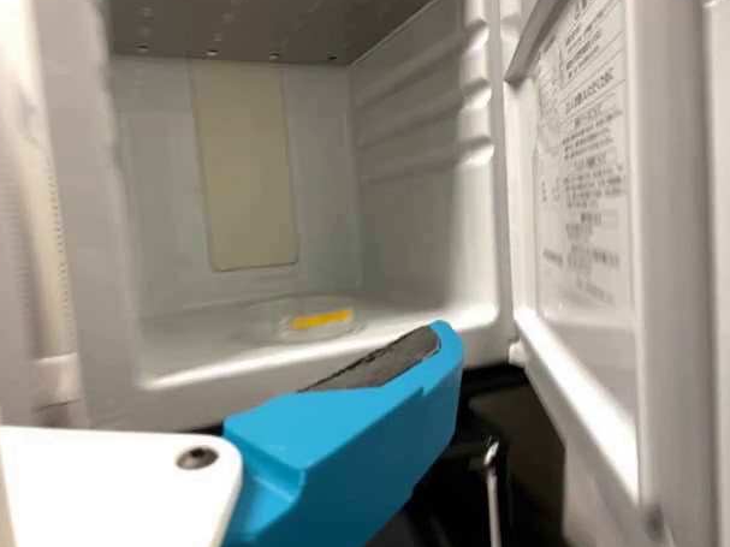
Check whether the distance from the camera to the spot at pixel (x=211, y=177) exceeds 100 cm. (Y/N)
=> N
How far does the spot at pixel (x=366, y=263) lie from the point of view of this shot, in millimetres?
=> 644 mm
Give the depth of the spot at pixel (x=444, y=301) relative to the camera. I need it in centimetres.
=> 48.3 cm
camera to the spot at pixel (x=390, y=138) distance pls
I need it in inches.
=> 21.7 in
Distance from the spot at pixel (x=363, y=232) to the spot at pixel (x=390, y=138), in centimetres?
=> 12.8 cm
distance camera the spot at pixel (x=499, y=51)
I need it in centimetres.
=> 39.7 cm
